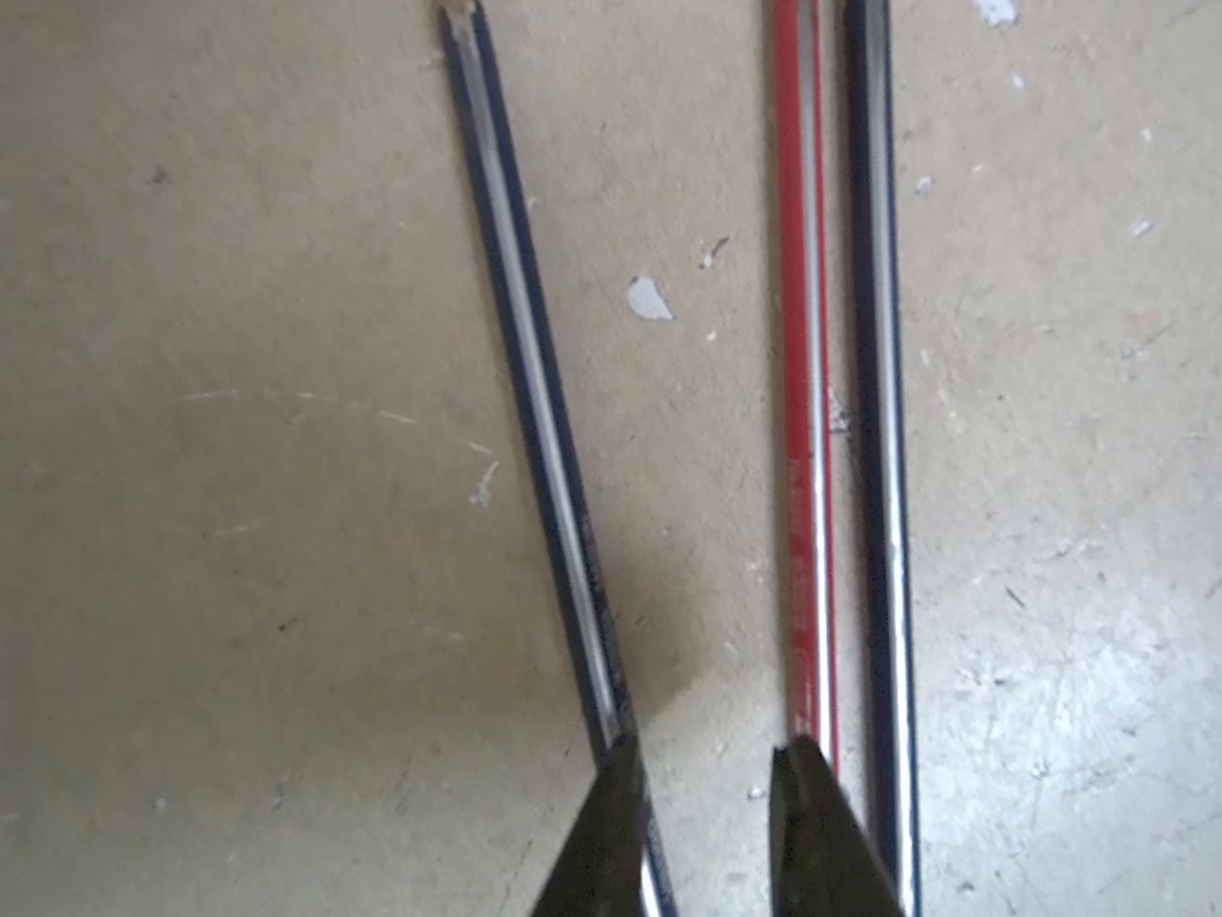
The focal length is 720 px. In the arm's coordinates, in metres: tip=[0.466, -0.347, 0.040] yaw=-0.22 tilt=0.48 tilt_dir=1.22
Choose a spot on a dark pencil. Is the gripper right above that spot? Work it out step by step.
Dark pencil: pixel (463, 21)
Spot straight below the gripper: (703, 710)
Offset right in the picture ≈ -0.036 m
Offset up in the picture ≈ 0.102 m
Picture right, in the arm's axes = (cos(yaw), sin(yaw)) = (cos(-0.22), sin(-0.22)) = (0.976, -0.218)
Picture up, in the arm's axes = (-sin(yaw), cos(yaw)) = (0.218, 0.976)
Move = offset right × picture right + offset up × picture up = -0.036 × (0.976, -0.218) + 0.102 × (0.218, 0.976) = (-0.013, 0.107) m
Target = tip + move = (0.466, -0.347) + (-0.013, 0.107) = (0.453, -0.240) m
Distance to move = √((-0.013)² + 0.107²) = 0.108 m
Lined up (within 0.02 m)? 0.108 ≥ 0.02, so no
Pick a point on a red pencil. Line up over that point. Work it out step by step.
Red pencil: pixel (799, 129)
Spot straight below the gripper: (703, 710)
Offset right in the picture ≈ 0.016 m
Offset up in the picture ≈ 0.086 m
Picture right, in the arm's axes = (cos(yaw), sin(yaw)) = (cos(-0.22), sin(-0.22)) = (0.976, -0.218)
Picture up, in the arm's axes = (-sin(yaw), cos(yaw)) = (0.218, 0.976)
Move = offset right × picture right + offset up × picture up = 0.016 × (0.976, -0.218) + 0.086 × (0.218, 0.976) = (0.034, 0.080) m
Target = tip + move = (0.466, -0.347) + (0.034, 0.080) = (0.500, -0.267) m
Distance to move = √(0.034² + 0.080²) = 0.087 m
Lined up before the move (within 0.02 m)? 0.087 ≥ 0.02, so no
